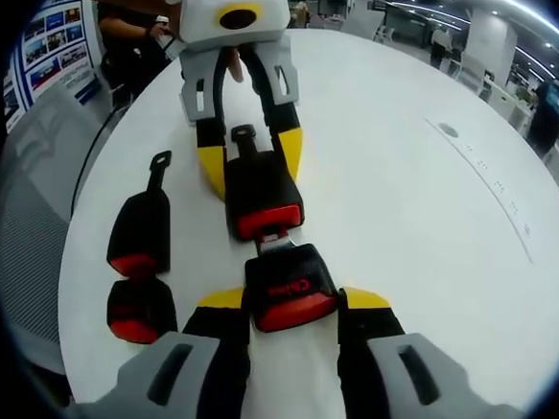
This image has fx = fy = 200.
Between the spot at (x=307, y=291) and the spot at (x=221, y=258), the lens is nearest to the spot at (x=307, y=291).
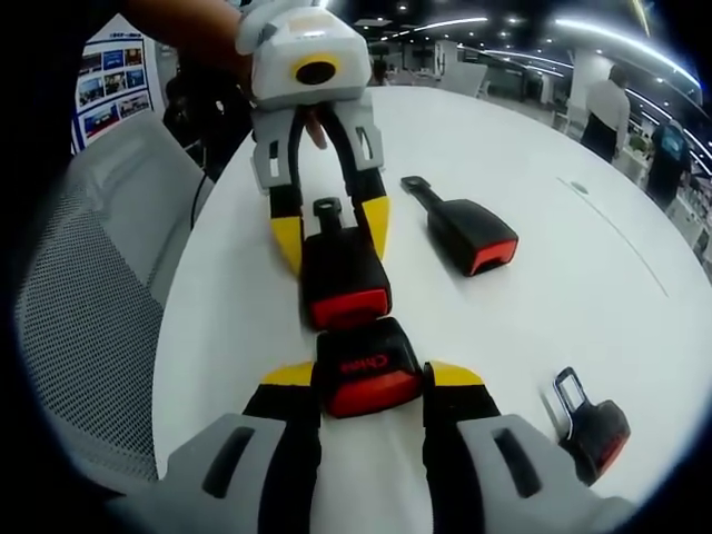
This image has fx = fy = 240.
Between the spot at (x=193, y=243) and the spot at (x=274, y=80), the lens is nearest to the spot at (x=274, y=80).
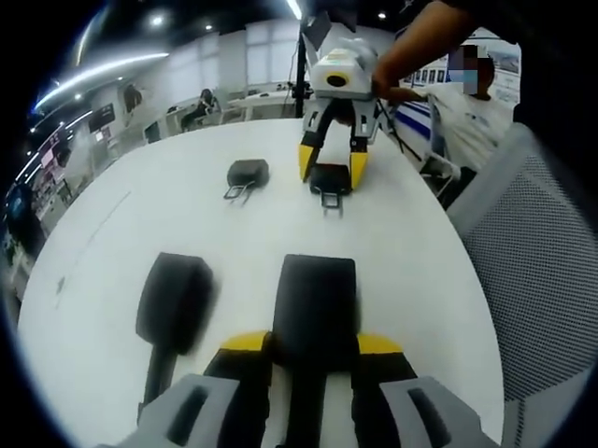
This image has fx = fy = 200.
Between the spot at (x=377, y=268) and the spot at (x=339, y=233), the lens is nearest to the spot at (x=377, y=268).
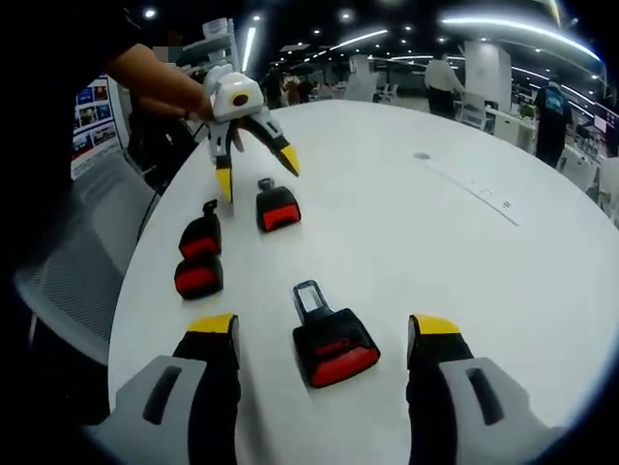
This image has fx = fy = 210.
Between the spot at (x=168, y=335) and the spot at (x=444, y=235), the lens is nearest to the spot at (x=168, y=335).
